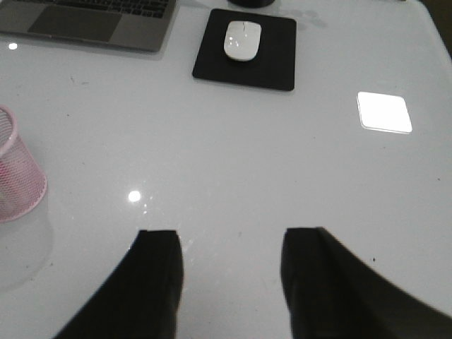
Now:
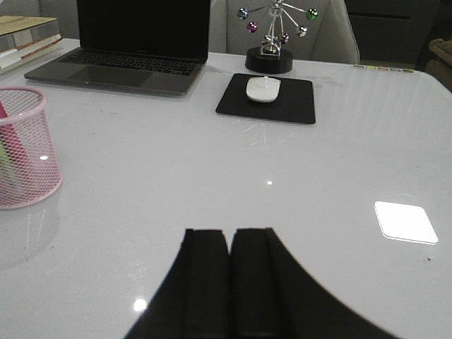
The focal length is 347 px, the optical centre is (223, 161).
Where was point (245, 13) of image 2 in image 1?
out of view
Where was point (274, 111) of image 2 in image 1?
[255, 71]
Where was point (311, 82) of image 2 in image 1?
[294, 22]
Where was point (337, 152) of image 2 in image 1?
[312, 129]
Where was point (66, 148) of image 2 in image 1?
[44, 138]
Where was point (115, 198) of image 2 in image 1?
[101, 201]
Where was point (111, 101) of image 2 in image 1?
[80, 63]
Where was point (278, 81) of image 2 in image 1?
[259, 27]
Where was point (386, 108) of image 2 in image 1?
[368, 60]
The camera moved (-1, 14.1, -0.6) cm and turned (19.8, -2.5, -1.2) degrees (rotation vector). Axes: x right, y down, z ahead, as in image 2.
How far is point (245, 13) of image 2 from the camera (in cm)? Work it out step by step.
In image 1: out of view, so can't triangulate
Estimated depth ≈ 74.0 cm
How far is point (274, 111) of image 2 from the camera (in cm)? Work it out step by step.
In image 1: (255, 71)
Lens distortion: small
Without the rotation = (255, 71) rotated by (-19.8, 2.5, 1.2) degrees = (270, 194)
Shift in y = 194 - 111 = 83 px
Pixels from centre = 194 - 161 = 33 px
Depth = (focal length × move down - pixels from centre × move ahead) / shift = (347 × 14.1 - 33 × (-0.6)) / 83 = (4892.7 - (-19.8)) / 83 = 4912.5 / 83 = 59.2 cm
